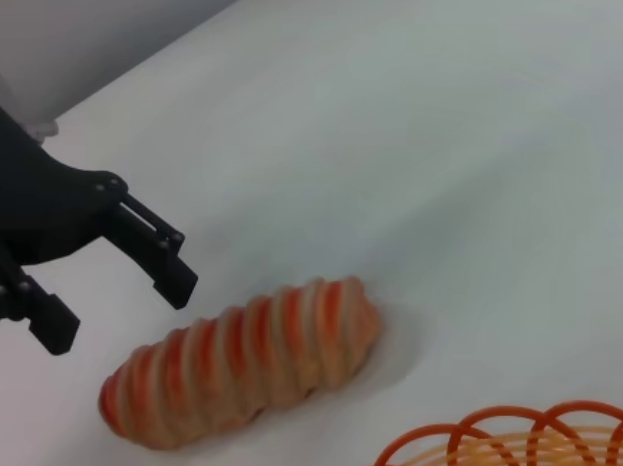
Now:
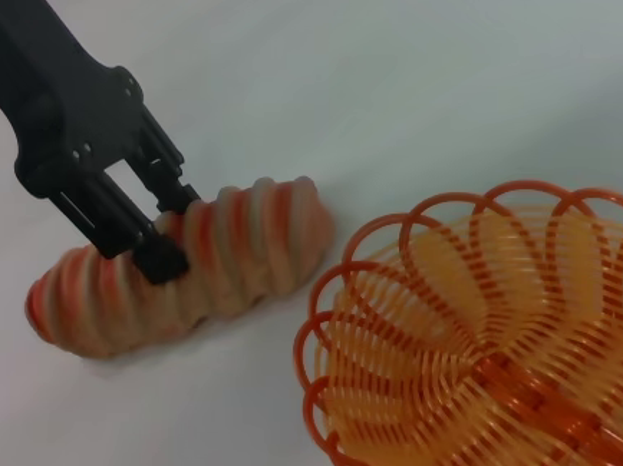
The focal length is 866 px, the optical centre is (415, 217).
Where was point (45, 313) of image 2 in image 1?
[118, 408]
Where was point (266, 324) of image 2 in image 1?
[318, 416]
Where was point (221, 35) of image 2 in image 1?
[275, 138]
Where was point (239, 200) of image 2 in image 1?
[292, 299]
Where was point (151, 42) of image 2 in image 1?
[211, 146]
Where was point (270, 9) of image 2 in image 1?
[320, 112]
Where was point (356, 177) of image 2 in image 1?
[400, 272]
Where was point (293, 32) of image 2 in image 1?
[341, 134]
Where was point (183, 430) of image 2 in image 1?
out of view
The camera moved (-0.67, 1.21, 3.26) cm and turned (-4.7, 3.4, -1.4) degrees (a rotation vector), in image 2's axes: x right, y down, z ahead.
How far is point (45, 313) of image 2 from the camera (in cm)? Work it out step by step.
Same point in image 1: (118, 408)
Lens distortion: small
Corrected for the turn = (118, 408) rotated by (4.7, -3.4, 1.4) degrees = (60, 330)
Disparity in y = 330 − 313 = 17 px
Pixels from centre = 330 − 217 = 113 px
Depth = (focal length × move down − pixels from centre × move ahead) / disparity = (866 × 1.21 − 113 × 3.26) / 17 = (1047.86 − 368.38) / 17 = 679.48 / 17 = 40.0 cm
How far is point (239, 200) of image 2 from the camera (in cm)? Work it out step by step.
Same point in image 1: (292, 299)
Lens distortion: small
Corrected for the turn = (292, 299) rotated by (4.7, -3.4, 1.4) degrees = (239, 225)
Disparity in y = 225 − 200 = 25 px
Pixels from centre = 225 − 217 = 8 px
Depth = (focal length × move down − pixels from centre × move ahead) / disparity = (866 × 1.21 − 8 × 3.26) / 25 = (1047.86 − 26.08) / 25 = 1021.78 / 25 = 40.9 cm
